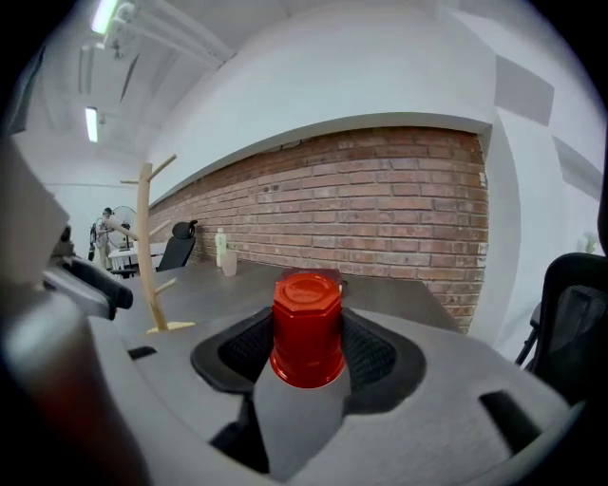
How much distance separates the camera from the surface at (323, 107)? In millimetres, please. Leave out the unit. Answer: 492
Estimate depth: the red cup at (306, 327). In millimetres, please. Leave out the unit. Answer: 91
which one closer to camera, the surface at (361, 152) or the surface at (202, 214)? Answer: surface at (361, 152)
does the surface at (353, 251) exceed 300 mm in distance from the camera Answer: yes
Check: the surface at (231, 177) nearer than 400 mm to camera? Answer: no
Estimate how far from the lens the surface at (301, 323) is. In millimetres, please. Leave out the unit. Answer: 90
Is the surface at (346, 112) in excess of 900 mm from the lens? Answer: no
